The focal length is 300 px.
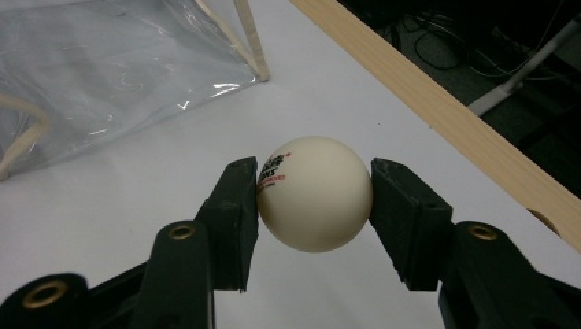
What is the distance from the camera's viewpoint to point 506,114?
50.96 inches

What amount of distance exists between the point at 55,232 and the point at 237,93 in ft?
0.624

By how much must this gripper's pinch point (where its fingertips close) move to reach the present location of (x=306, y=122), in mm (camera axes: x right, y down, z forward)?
(8, -50, 184)

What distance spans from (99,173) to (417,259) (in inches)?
9.69

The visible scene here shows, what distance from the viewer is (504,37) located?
1.526 meters

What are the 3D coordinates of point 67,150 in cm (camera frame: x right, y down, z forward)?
(-18.2, -1.2, 24.2)

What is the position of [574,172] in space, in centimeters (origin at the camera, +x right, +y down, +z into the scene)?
(113.2, 2.8, 117.1)

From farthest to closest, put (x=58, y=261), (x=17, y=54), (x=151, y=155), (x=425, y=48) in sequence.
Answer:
(x=425, y=48) → (x=17, y=54) → (x=151, y=155) → (x=58, y=261)

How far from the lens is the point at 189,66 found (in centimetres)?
31.2

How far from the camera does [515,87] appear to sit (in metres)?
1.318

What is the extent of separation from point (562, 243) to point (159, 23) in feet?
1.526

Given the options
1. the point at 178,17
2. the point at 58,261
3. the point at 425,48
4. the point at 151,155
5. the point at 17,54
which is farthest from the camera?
the point at 425,48

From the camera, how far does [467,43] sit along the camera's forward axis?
1452mm

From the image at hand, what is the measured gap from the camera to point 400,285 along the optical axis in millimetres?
227

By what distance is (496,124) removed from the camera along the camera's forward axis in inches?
49.52

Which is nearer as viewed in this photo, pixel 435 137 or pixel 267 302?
pixel 267 302

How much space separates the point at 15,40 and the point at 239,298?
0.332m

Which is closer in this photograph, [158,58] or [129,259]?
[129,259]

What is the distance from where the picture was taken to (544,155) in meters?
1.195

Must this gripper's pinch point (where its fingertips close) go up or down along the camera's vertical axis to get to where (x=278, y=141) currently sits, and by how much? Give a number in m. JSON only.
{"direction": "up", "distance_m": 0.030}

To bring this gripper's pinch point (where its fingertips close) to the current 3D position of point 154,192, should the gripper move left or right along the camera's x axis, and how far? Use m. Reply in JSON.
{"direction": "left", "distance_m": 0.116}

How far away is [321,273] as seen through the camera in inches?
8.77

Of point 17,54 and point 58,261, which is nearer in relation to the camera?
point 58,261

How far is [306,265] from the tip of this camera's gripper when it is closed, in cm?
13.1

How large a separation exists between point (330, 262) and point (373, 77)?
0.223m

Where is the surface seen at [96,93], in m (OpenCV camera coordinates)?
(-0.180, -0.066, 0.276)

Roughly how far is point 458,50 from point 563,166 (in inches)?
28.10
